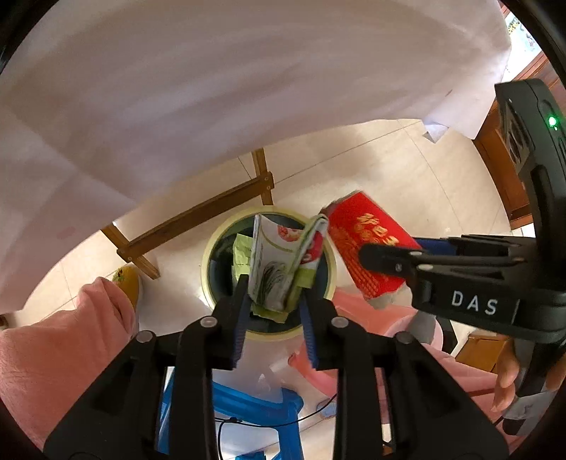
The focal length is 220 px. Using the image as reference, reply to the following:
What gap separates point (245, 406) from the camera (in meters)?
0.430

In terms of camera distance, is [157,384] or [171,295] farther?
[171,295]

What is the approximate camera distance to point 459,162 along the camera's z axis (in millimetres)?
1023

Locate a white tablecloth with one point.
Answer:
(248, 88)

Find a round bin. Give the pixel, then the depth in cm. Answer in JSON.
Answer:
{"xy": [209, 254], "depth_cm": 39.8}

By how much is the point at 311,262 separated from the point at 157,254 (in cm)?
61.1

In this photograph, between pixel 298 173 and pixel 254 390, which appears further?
pixel 298 173

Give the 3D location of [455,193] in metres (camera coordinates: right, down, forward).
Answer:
(1.021, -0.175, 0.939)

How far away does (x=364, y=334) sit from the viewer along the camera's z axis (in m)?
0.065

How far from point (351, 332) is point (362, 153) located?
0.905 meters

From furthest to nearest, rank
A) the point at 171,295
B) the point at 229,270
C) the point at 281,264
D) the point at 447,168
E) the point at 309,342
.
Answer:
the point at 447,168 > the point at 171,295 > the point at 229,270 > the point at 281,264 > the point at 309,342

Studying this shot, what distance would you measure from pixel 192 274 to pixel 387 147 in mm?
953

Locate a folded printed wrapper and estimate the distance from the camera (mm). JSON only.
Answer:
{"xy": [279, 254], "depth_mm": 110}

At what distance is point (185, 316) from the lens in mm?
552

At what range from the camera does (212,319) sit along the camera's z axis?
0.074 metres

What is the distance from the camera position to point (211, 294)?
371mm

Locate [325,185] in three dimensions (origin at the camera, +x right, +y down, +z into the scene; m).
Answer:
(0.169, -0.138, 0.760)

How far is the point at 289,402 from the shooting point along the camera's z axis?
46.3cm

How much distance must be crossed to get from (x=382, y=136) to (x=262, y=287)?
3.399ft

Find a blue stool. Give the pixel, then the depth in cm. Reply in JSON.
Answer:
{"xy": [255, 400], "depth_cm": 45.6}

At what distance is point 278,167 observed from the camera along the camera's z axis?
0.747 metres
